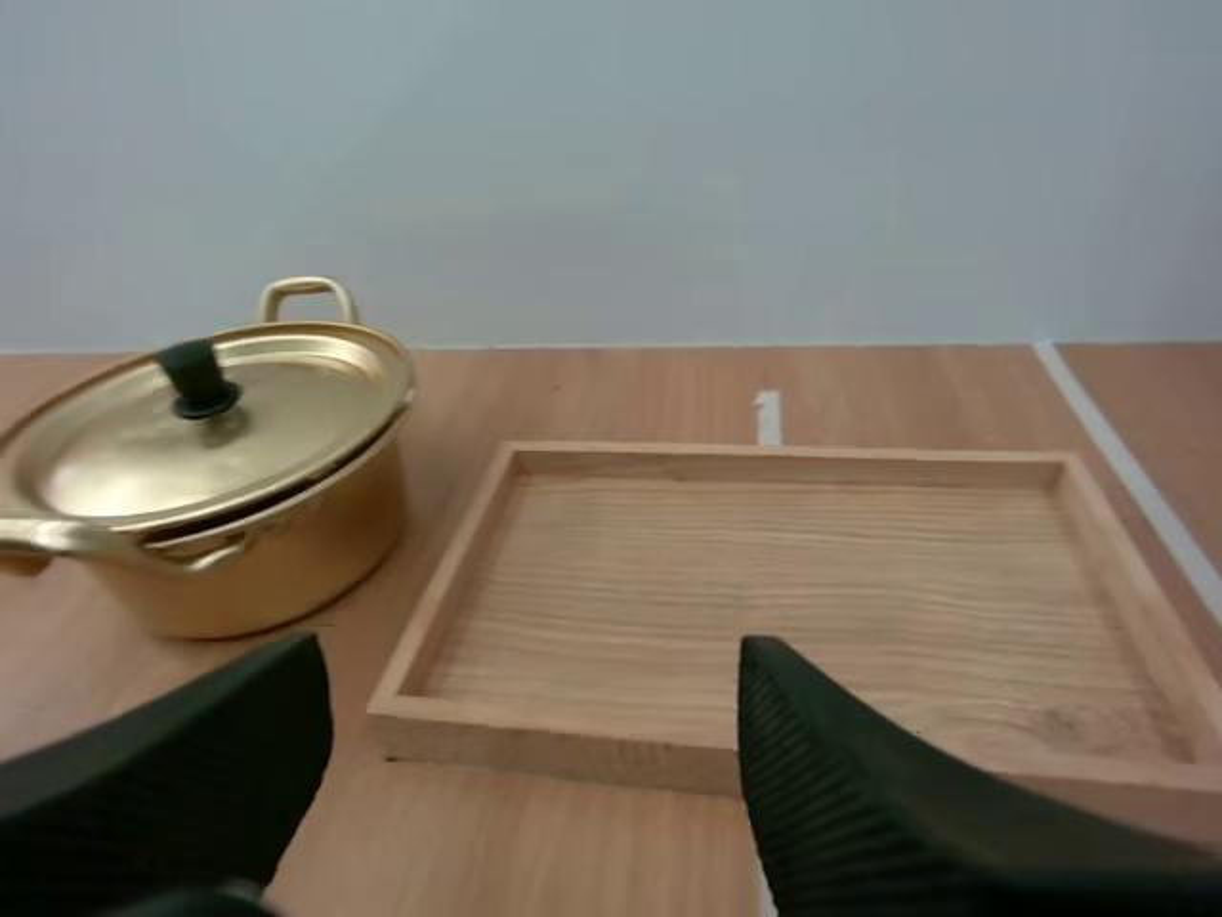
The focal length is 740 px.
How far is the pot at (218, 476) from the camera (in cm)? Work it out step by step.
True size ~ 13.8 cm
Opposite edges: (76, 559), (415, 383)
Size in pixels = sqrt((415 - 76)**2 + (559 - 383)**2) = 382 px
Distance = focal length * true size / size in pixels = 740 * 13.8 / 382 = 26.7 cm
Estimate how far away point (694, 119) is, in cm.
40.0
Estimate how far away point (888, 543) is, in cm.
30.2
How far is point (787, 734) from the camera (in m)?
0.09
